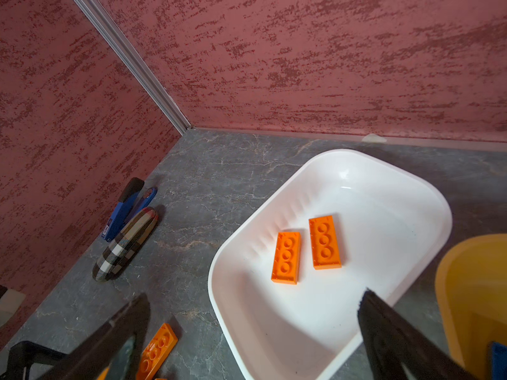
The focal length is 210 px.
Which direction, right or left, would the orange brick at (325, 250) travel in this view if relocated to the gripper's other side?
(a) left (b) right
(a) left
Which side of the orange brick at (325, 250) do I put my fingers on to slide it farther from the gripper, left or right, in the camera view?
(a) left (b) right
(a) left
